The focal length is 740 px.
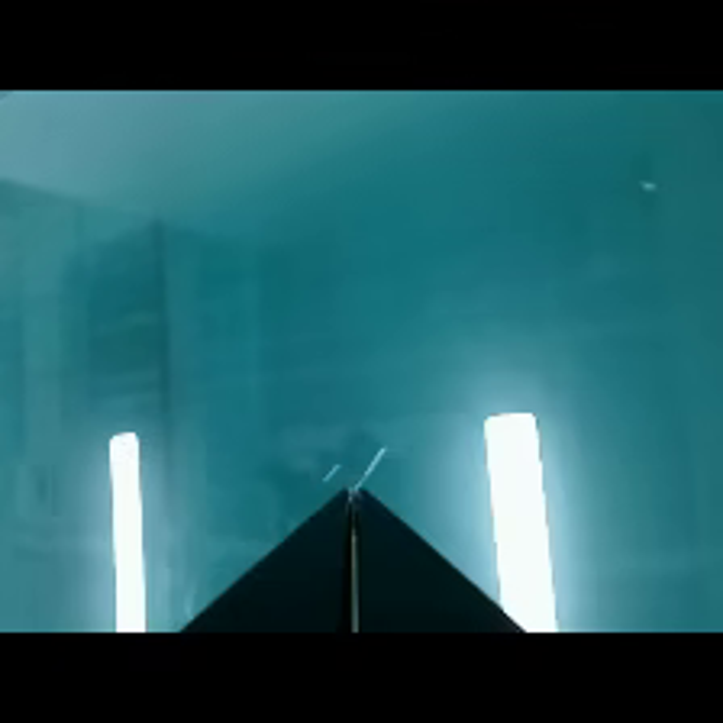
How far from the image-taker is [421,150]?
43.9cm

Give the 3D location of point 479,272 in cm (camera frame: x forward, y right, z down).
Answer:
(41.9, 9.4, -7.3)

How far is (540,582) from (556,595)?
0.010 meters

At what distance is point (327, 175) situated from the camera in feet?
1.558

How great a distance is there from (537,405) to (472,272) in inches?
3.32

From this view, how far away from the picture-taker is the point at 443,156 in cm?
43.1

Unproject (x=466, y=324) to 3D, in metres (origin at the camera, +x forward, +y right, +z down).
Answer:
(0.422, 0.087, -0.044)

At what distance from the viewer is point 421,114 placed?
440mm

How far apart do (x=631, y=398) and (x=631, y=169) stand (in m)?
0.115

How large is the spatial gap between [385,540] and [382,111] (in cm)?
38.0

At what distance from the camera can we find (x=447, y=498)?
1.398ft

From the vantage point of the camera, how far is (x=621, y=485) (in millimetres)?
373

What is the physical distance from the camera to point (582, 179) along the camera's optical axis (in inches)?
15.24

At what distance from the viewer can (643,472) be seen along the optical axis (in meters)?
0.367

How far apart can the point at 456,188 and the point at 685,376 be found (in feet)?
0.534

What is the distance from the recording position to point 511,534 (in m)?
0.404

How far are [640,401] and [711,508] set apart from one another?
59 mm

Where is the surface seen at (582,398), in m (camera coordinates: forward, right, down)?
(0.385, 0.140, -0.002)
